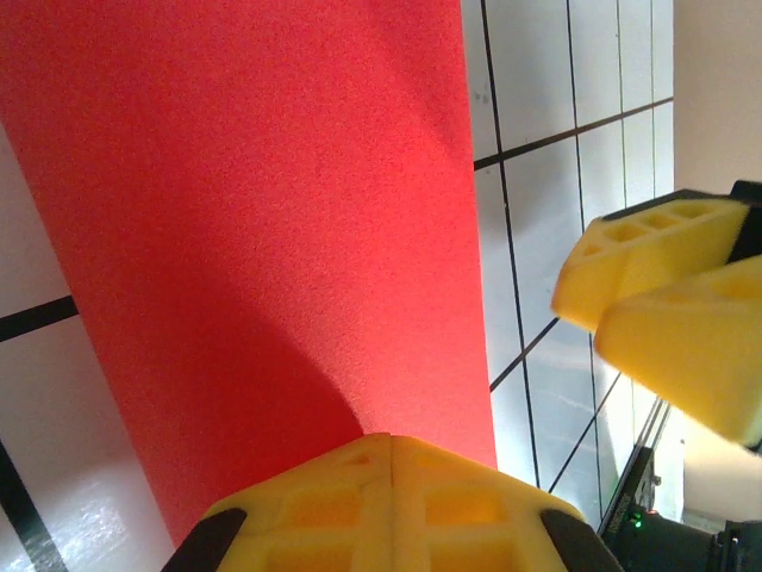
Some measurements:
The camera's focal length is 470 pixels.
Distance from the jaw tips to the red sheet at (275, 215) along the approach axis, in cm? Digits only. 4.8
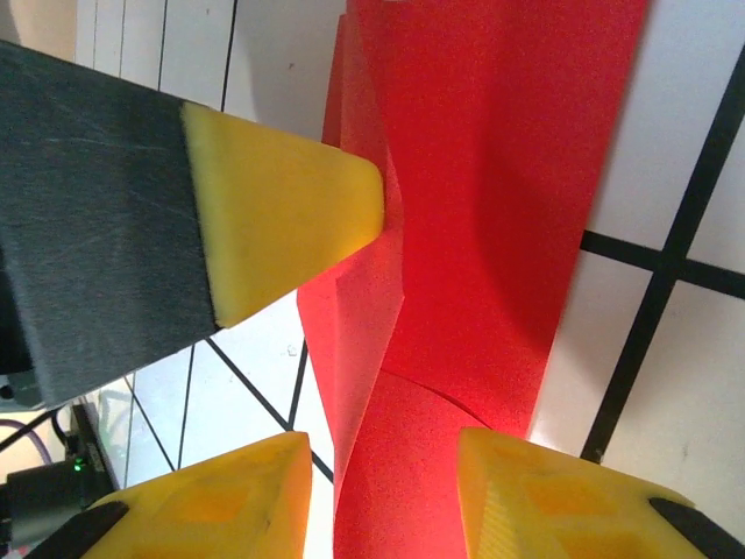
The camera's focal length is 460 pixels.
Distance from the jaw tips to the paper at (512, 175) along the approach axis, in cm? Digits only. 3.5
